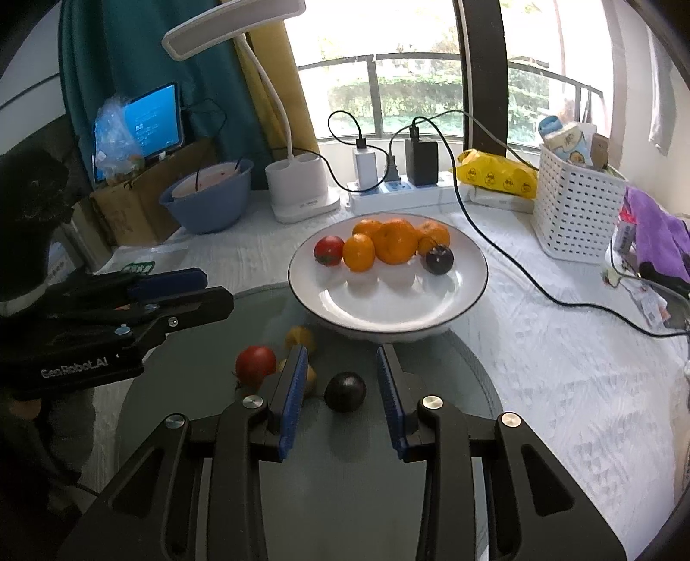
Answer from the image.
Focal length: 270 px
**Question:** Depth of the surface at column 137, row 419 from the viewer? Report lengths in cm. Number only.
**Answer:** 15.9

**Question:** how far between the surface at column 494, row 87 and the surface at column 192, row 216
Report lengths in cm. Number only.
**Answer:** 51.1

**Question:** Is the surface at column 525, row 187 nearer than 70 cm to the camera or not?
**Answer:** yes

